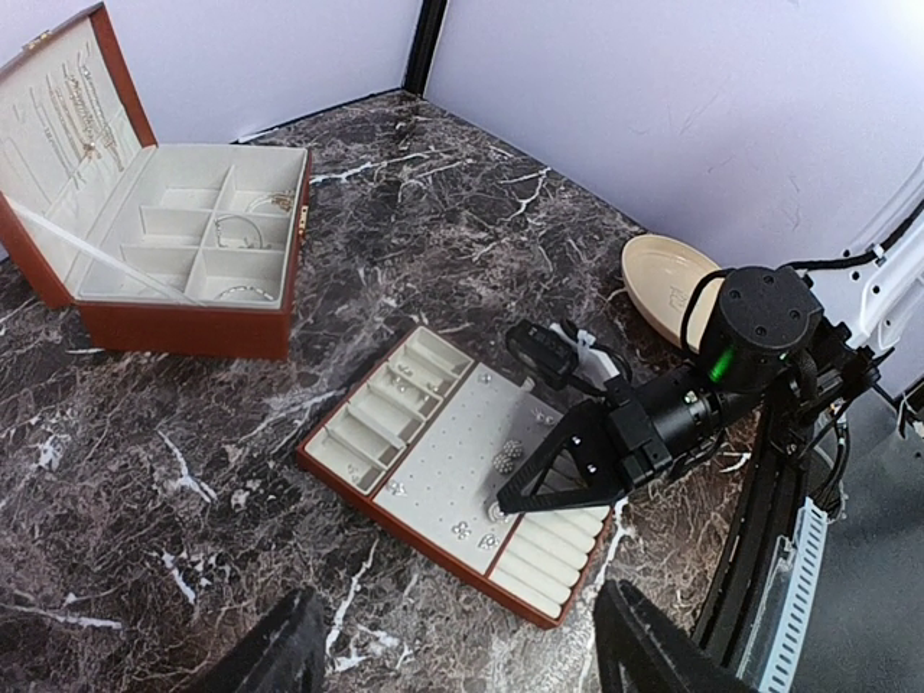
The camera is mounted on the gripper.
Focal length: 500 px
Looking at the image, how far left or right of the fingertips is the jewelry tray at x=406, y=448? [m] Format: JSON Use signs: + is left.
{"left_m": 0.034}

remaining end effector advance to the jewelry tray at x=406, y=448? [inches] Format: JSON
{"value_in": 8.8}

